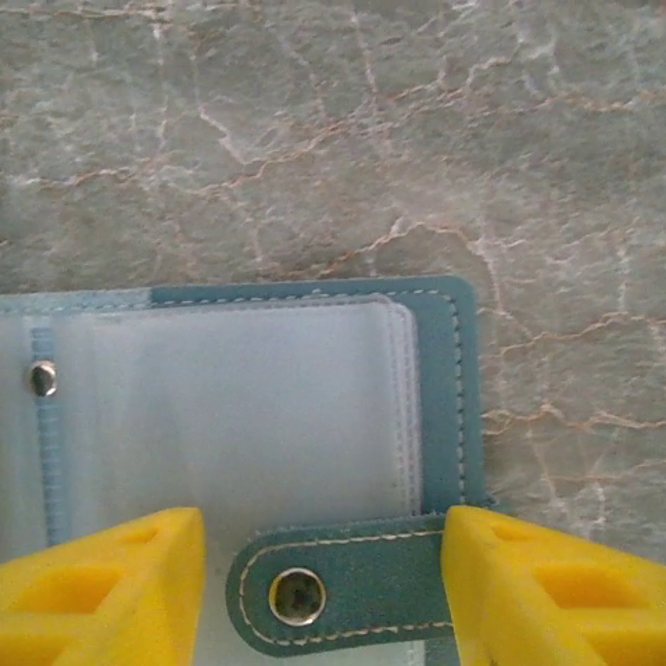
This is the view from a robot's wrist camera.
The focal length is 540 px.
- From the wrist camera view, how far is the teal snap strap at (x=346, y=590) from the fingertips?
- 10 mm
